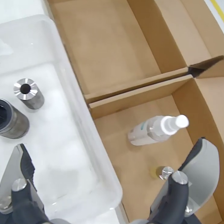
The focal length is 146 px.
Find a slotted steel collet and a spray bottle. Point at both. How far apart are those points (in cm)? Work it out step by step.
Slotted steel collet: pixel (27, 96), depth ~ 23.5 cm
Spray bottle: pixel (156, 130), depth ~ 20.0 cm
Difference in the image plane ~ 20.6 cm
Depth difference = 23.5 - 20.0 = 3.5 cm
Straight-line distance = sqrt(difference in the image plane**2 + depth difference**2) = sqrt(20.6**2 + 3.5**2) = 20.9 cm
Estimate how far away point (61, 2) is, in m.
0.326
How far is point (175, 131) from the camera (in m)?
0.185
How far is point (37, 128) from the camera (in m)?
0.278
